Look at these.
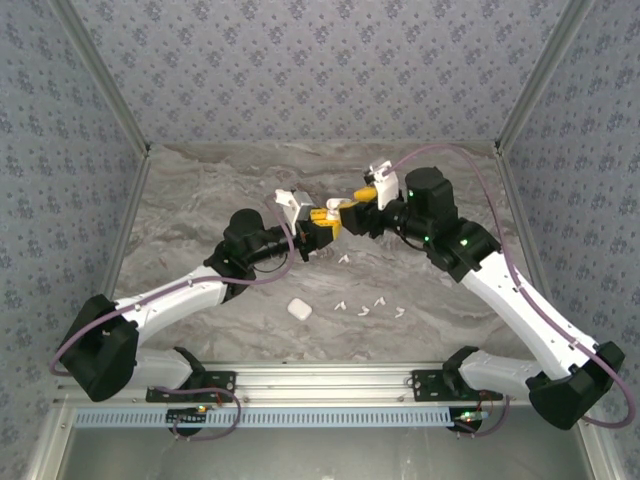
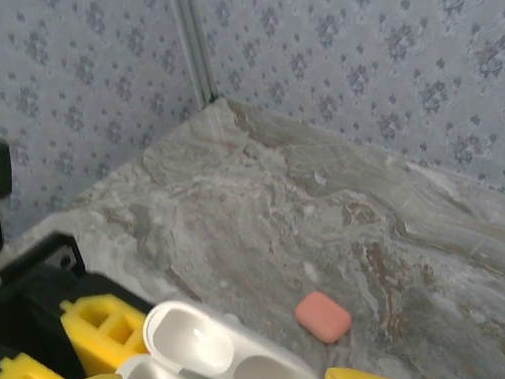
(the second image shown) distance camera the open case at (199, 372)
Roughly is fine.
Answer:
The open case at (199, 372) sits 11 centimeters from the camera.
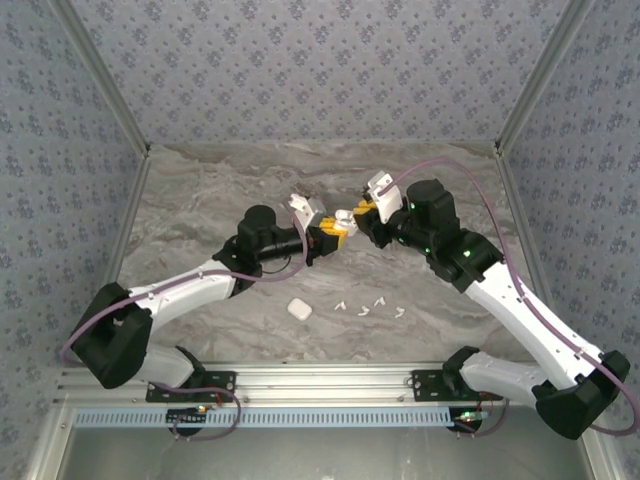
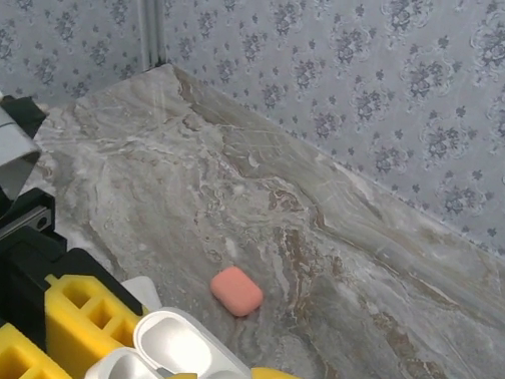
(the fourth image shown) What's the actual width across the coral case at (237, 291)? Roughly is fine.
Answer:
A gripper closing on the coral case at (237, 291) needs an opening of about 4 centimeters.
